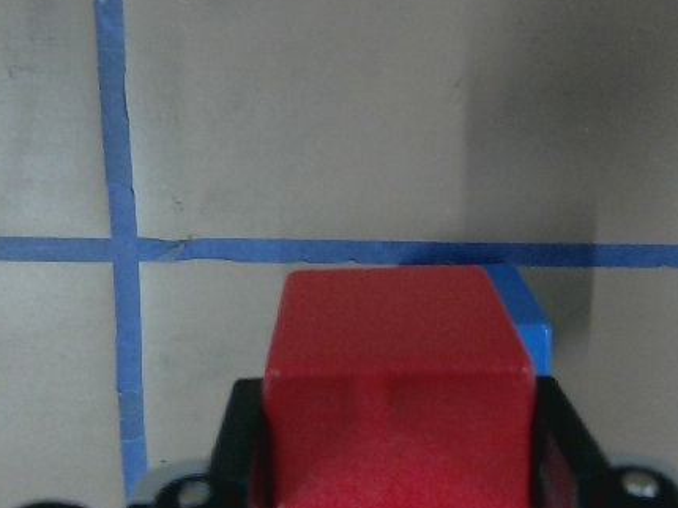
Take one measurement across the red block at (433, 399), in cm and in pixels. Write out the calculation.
Real size ≈ 4.8 cm
Edges: (264, 399), (533, 399)
Size in the image = 533 - 264 = 269 px
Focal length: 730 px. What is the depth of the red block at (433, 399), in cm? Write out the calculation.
Distance = focal length · real size / size in the image = 730 · 4.8 / 269 = 13.0 cm
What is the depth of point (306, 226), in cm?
28.0
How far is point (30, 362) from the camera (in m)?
0.294
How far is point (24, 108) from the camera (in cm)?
26.8
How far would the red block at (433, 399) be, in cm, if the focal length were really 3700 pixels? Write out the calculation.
Distance = focal length · real size / size in the image = 3700 · 4.8 / 269 = 66.0 cm
